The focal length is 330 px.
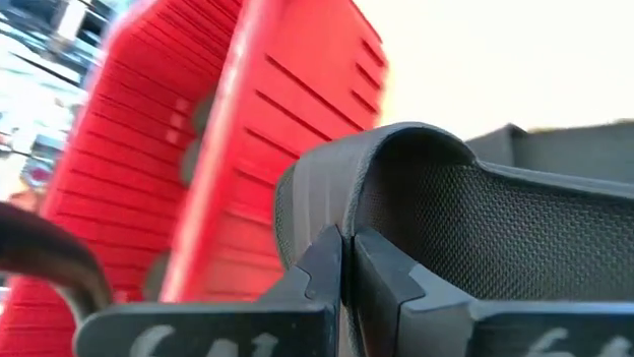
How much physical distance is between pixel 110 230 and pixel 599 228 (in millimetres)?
600

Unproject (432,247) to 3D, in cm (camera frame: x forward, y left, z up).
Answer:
(13.3, -4.7, -2.8)

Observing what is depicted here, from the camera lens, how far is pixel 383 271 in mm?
72

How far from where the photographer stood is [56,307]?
0.471 metres

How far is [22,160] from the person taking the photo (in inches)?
95.68

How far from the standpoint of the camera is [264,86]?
0.804ft

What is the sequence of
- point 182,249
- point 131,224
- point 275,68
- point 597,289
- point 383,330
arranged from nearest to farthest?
point 383,330 < point 597,289 < point 182,249 < point 275,68 < point 131,224

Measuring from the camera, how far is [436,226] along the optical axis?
0.132 metres

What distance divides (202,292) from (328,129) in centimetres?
18.2

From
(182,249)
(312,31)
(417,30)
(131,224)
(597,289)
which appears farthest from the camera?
(131,224)

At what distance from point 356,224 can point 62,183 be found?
21.34 inches

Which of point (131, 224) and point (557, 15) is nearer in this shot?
point (557, 15)

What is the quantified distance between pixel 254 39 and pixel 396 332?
0.726 ft

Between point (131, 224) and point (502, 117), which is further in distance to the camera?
point (131, 224)

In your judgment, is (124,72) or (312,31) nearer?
(312,31)

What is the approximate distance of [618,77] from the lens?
26.0 centimetres

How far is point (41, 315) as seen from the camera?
1.503ft

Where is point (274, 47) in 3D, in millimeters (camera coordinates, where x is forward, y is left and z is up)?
(254, 32, 101)

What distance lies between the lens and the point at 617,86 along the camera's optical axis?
258 mm

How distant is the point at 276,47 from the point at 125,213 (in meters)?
0.433

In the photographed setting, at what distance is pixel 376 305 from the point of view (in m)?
0.074

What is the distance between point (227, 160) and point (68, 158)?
1.359 feet

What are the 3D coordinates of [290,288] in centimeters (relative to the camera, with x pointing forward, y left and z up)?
(6.4, 0.5, -2.1)
